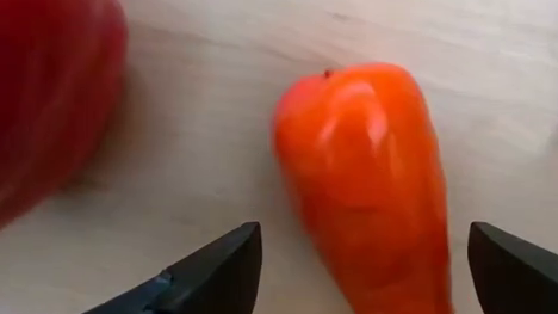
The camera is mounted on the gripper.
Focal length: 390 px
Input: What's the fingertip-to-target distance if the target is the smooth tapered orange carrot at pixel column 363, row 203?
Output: 1.3cm
